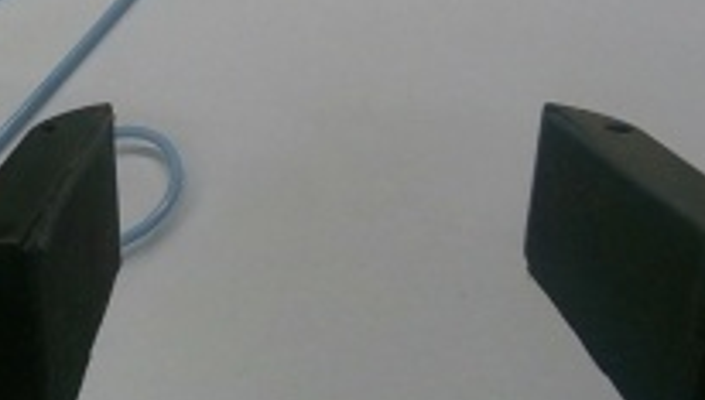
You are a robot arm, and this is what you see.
Input: Point <412, 333> — depth?
A) 14.1 cm
B) 21.2 cm
C) 9.3 cm
Output: B) 21.2 cm
Input: Relative to the camera, is point <213, 117> farther off than point <22, 316>?
A) Yes
B) No
Output: A) Yes
Input: From this vantage point, how far off is point <313, 206>?
A) 12.0 cm
B) 23.9 cm
Output: B) 23.9 cm
Input: When you look at this picture and think about how far things are from the camera, which would you say is nearer, point <196, 158> or point <94, 381>?
A) point <196, 158>
B) point <94, 381>
Output: B) point <94, 381>
Input: what's the real distance point <22, 316> to point <333, 398>
A) 45.4 cm
B) 14.4 cm
C) 25.5 cm
D) 8.1 cm
Output: B) 14.4 cm
Input: I'd like the distance from the camera to point <333, 398>.
A) 20.4 cm
B) 12.5 cm
Output: A) 20.4 cm
